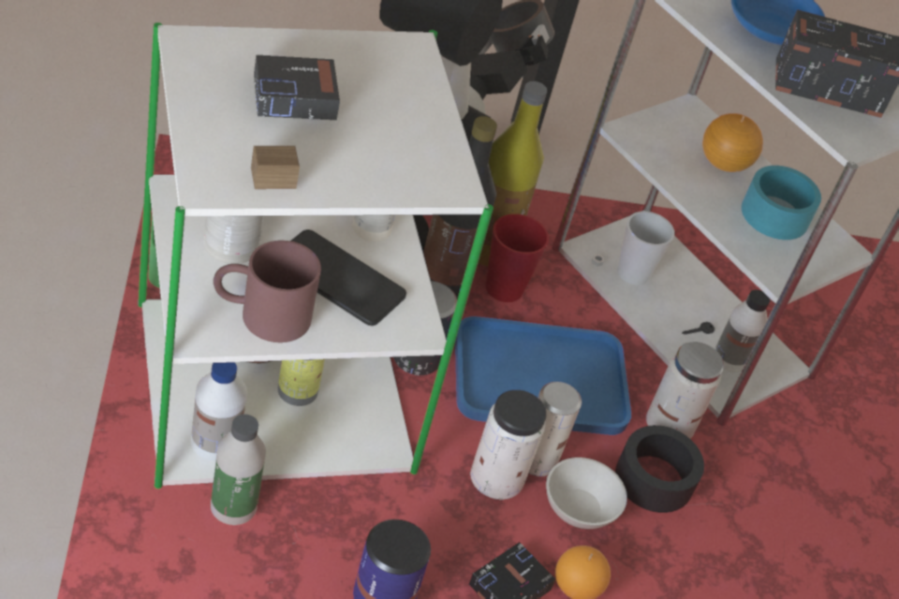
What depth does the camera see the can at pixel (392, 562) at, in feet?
5.4 ft.
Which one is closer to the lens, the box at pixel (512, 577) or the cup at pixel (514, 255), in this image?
The box.
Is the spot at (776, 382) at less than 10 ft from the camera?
Yep.
